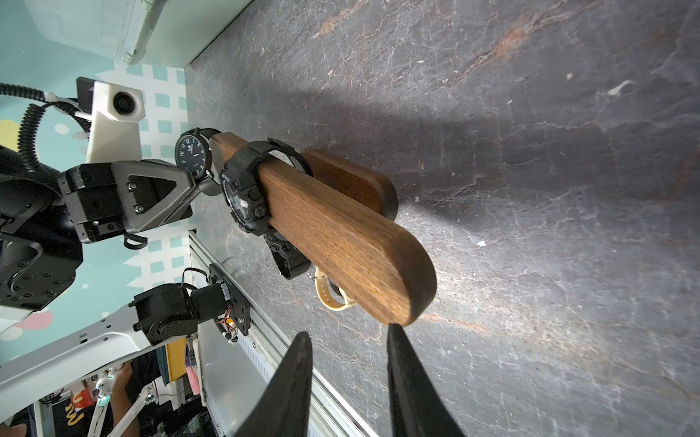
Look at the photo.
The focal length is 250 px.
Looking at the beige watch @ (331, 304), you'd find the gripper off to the right in this shot.
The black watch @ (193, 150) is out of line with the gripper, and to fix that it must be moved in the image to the right.
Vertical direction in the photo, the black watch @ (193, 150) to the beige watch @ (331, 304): down.
